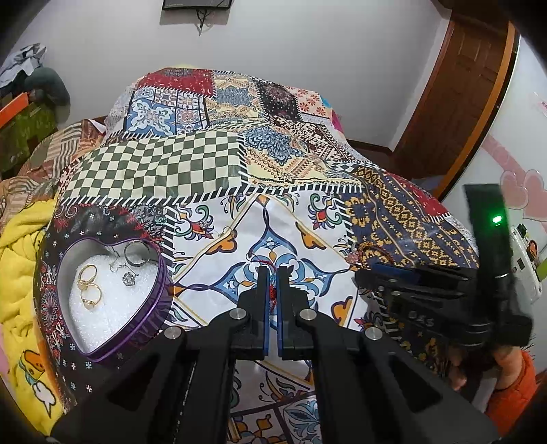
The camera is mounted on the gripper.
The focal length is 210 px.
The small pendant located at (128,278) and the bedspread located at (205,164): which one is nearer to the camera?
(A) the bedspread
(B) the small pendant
B
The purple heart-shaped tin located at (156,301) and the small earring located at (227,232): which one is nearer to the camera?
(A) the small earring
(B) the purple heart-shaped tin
B
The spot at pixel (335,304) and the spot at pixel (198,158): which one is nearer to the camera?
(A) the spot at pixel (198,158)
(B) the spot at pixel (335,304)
B
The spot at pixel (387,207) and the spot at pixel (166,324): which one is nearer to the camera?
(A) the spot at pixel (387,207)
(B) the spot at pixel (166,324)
B
